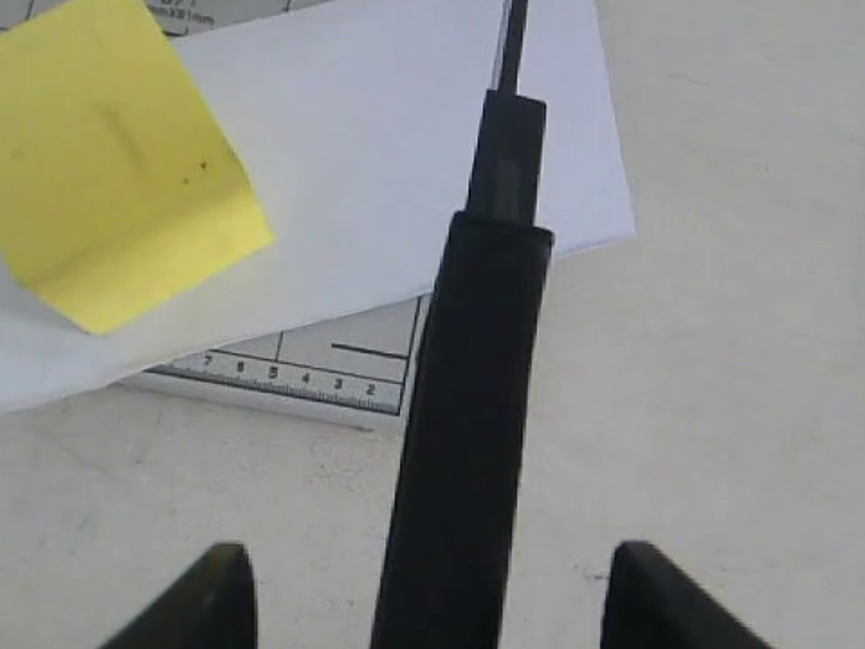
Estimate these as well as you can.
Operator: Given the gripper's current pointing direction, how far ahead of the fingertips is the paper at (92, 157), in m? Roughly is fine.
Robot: 0.12
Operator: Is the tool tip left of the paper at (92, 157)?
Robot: No.
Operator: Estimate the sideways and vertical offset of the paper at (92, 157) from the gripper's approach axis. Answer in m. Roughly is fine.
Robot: left by 0.08; up by 0.04
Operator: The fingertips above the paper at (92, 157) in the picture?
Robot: No.
